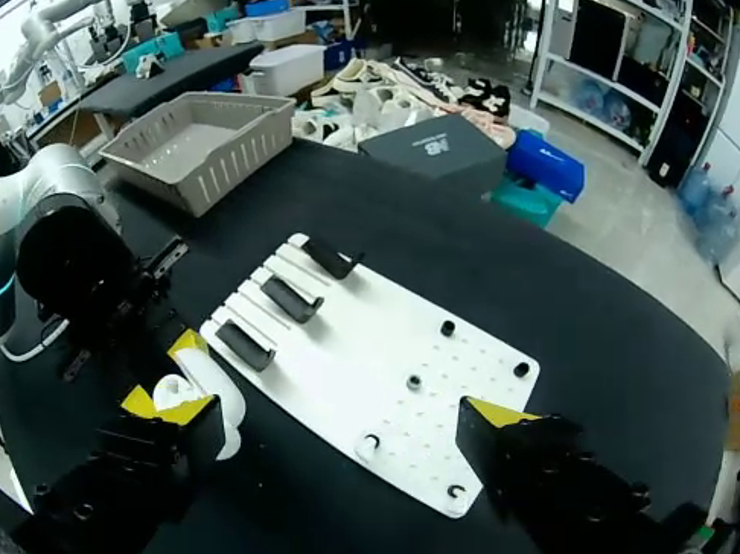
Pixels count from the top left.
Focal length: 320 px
* **point (363, 250) depth (m):** 0.36
* **estimated 3D distance, point (550, 61) to point (573, 111) (m):** 0.50
* **point (573, 111) z distance from camera (m):** 2.19
* **point (580, 274)-point (332, 481) closer to camera:** point (332, 481)
* **nearest pick (point (328, 43), point (550, 61)):** point (550, 61)
* **Euclidean distance point (596, 433) to point (328, 43) (m):** 3.59
